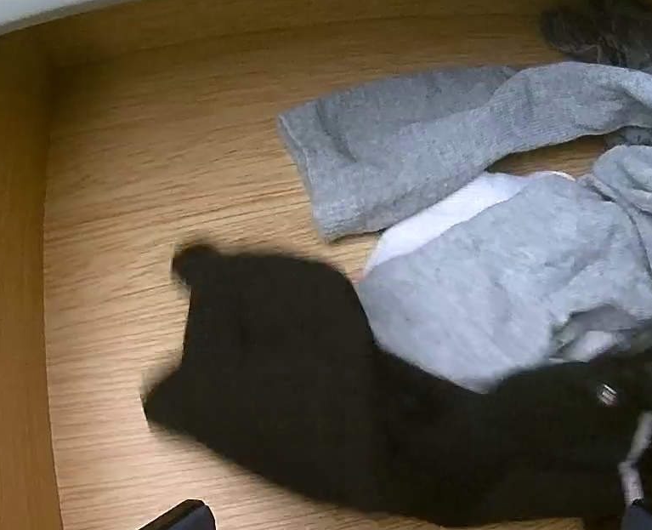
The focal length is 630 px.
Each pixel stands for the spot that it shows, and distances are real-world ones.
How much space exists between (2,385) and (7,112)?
11.7 cm

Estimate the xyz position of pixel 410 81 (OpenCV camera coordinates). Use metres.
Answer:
(0.037, -0.086, 0.285)

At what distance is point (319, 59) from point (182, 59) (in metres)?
0.070

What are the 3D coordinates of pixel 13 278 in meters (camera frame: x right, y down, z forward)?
(-0.121, 0.002, 0.221)

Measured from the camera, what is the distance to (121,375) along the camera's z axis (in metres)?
0.234

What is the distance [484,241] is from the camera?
22.8cm

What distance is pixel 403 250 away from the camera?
0.782 feet

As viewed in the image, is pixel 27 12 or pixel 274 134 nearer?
pixel 27 12

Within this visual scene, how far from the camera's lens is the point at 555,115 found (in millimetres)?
251

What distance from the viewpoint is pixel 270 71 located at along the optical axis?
299 millimetres

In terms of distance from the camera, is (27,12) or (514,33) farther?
(514,33)

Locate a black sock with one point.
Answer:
(325, 377)

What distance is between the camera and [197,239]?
0.847 feet

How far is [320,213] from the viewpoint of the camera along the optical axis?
0.258 m

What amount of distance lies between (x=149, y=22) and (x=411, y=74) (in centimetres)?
13.4

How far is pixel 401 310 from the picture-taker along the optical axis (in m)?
0.221

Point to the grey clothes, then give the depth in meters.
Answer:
[512,257], 0.220 meters

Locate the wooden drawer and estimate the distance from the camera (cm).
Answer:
[1, 310], 20.6 cm

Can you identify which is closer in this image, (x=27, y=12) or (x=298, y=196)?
(x=27, y=12)

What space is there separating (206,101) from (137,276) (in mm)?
93
